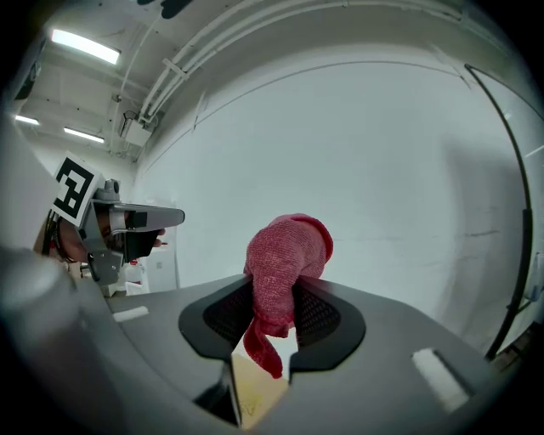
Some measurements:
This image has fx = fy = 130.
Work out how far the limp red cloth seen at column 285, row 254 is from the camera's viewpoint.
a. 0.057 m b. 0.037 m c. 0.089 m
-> c. 0.089 m
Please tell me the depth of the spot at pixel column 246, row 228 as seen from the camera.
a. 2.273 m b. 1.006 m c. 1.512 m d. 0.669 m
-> d. 0.669 m
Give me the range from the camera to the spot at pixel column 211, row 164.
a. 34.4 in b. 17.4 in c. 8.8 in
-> a. 34.4 in
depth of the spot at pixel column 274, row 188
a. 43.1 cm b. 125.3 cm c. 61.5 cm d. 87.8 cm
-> c. 61.5 cm
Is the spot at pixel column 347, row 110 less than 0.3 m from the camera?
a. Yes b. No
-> b. No
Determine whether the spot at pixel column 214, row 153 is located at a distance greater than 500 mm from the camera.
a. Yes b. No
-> a. Yes
